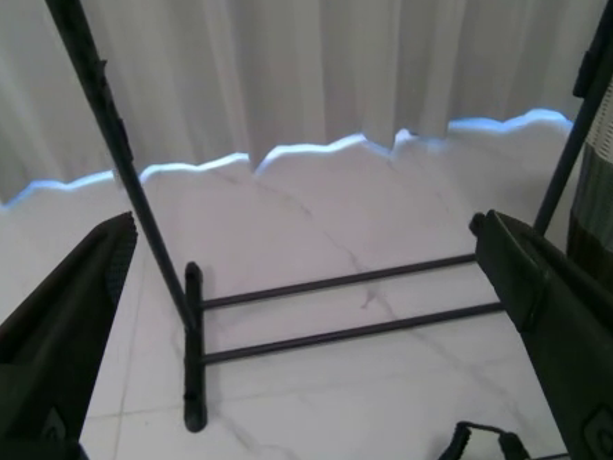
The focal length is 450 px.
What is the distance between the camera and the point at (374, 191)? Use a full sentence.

The camera is separated from the point at (374, 191) by 1.281 m.

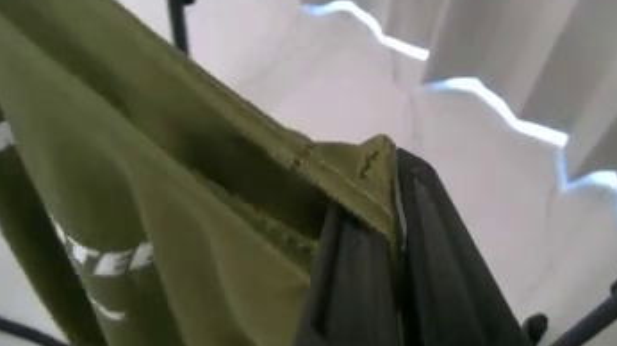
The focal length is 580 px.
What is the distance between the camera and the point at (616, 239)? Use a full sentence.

The camera is separated from the point at (616, 239) by 1.228 m.

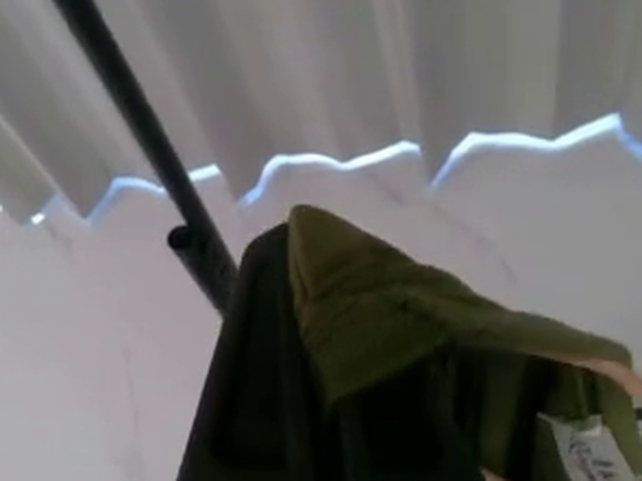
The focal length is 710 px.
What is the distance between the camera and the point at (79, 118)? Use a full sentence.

The camera is separated from the point at (79, 118) by 1.443 m.

